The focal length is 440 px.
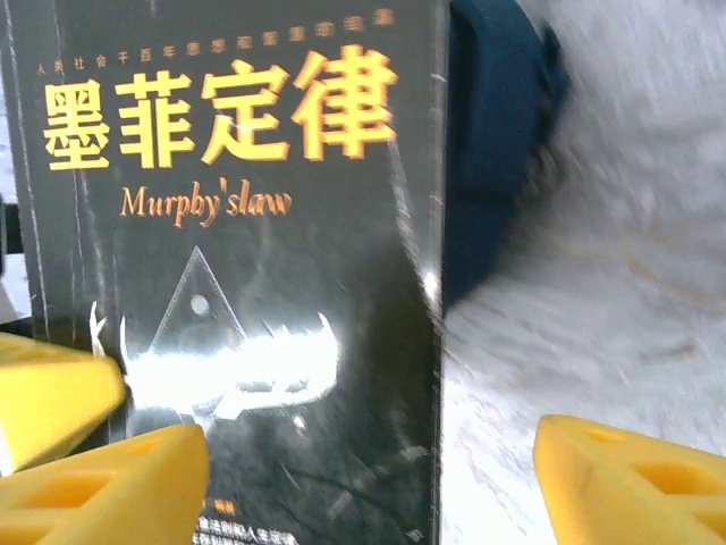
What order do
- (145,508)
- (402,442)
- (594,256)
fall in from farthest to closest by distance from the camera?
(594,256)
(402,442)
(145,508)

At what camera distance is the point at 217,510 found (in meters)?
0.13

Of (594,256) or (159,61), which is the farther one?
(594,256)

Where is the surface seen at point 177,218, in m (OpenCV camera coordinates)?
(-0.050, -0.014, 0.118)

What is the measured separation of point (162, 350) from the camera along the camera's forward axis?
126 mm

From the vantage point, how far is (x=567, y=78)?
259 mm

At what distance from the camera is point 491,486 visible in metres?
0.25

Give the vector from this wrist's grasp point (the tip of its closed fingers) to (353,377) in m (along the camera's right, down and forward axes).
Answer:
(-0.004, -0.010, 0.013)

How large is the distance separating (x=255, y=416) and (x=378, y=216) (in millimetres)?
62

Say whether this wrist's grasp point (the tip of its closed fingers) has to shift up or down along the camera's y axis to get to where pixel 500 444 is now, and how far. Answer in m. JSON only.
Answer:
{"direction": "down", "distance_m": 0.063}

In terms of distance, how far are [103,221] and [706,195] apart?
0.23 m

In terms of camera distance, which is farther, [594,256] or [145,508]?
[594,256]

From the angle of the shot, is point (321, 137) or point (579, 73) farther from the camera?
point (579, 73)

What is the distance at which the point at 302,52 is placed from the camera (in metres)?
0.10

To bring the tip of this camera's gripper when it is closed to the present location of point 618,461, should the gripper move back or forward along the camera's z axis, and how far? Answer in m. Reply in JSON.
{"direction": "back", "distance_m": 0.024}

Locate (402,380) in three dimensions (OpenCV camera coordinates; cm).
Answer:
(0.8, 2.5, 10.2)

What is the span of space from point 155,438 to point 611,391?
20.2cm

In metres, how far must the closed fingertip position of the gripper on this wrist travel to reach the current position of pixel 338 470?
0.02

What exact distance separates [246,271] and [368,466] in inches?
2.23

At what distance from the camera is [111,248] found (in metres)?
0.13

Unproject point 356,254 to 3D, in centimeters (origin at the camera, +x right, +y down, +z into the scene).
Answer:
(-0.2, -0.4, 10.2)

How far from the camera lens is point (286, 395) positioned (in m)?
0.11

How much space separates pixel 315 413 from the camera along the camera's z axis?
110mm

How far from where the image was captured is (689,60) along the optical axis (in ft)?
0.68

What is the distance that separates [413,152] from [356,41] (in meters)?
0.03

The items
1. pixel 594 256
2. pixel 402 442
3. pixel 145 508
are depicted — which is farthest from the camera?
pixel 594 256

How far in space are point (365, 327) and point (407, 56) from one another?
62mm
